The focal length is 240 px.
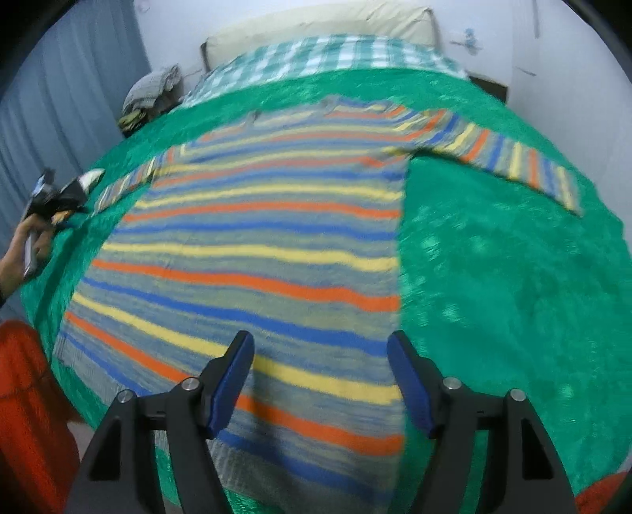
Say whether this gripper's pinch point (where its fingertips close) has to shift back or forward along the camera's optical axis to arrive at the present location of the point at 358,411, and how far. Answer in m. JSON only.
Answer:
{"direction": "back", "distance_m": 0.029}

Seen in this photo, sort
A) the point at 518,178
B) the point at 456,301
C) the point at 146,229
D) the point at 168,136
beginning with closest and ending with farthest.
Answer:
1. the point at 456,301
2. the point at 518,178
3. the point at 146,229
4. the point at 168,136

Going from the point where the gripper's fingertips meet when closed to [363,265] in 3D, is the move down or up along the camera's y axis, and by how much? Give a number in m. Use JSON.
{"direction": "up", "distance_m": 0.039}

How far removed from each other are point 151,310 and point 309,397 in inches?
5.22

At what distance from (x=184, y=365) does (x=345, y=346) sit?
96 mm

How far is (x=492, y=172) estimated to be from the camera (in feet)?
0.616

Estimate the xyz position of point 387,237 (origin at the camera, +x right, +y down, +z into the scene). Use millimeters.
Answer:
(46, -22, 161)

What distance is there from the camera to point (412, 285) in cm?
13.7

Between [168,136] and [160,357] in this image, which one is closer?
[160,357]

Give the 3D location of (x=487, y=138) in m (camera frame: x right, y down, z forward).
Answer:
(0.206, -0.161, 0.213)

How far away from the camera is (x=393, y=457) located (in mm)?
84

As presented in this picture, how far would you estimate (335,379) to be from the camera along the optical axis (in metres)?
0.112

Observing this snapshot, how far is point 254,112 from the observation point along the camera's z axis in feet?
1.227

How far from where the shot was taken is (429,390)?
6.8 cm

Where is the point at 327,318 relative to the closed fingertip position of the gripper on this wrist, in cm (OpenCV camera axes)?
(0.3, -1.0, 0.2)

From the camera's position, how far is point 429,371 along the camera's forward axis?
3.04 inches

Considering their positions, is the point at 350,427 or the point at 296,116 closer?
the point at 350,427

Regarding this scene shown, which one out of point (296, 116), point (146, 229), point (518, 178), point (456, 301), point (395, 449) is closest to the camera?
point (395, 449)

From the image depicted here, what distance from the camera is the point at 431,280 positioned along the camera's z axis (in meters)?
0.138

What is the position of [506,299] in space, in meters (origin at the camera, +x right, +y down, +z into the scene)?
(0.119, 0.019, 0.120)

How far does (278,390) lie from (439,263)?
0.122 metres

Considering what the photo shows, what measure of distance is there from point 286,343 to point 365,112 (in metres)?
0.333

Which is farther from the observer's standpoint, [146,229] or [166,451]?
[146,229]

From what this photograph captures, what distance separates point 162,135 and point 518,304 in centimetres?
85.4

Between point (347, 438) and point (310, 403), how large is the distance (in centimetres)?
2.5

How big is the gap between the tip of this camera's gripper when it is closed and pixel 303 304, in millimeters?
22

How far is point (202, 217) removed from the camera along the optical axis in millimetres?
205
